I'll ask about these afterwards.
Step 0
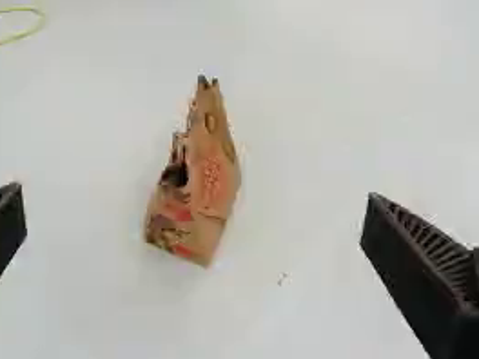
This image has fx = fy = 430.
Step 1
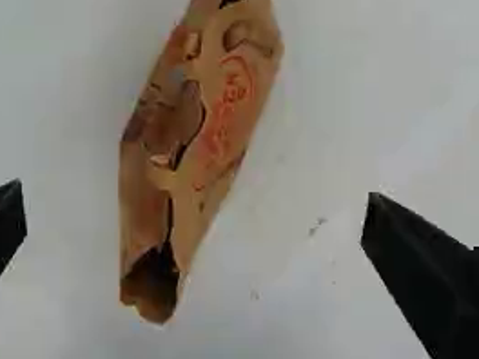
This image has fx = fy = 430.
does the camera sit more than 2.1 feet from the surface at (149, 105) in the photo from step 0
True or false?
True

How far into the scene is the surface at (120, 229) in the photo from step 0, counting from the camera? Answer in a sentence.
In camera coordinates, the surface at (120, 229) in the photo from step 0 has a depth of 3.9 feet.

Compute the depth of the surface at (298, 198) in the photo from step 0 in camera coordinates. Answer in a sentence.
The surface at (298, 198) in the photo from step 0 is at a depth of 4.3 feet.

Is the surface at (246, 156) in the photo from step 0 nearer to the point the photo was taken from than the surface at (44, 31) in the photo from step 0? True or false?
True

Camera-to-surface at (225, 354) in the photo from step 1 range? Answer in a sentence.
Measured from the camera, the surface at (225, 354) in the photo from step 1 is 2.8 feet away.

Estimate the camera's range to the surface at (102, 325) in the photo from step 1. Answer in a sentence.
The distance between the lens and the surface at (102, 325) in the photo from step 1 is 2.7 feet.

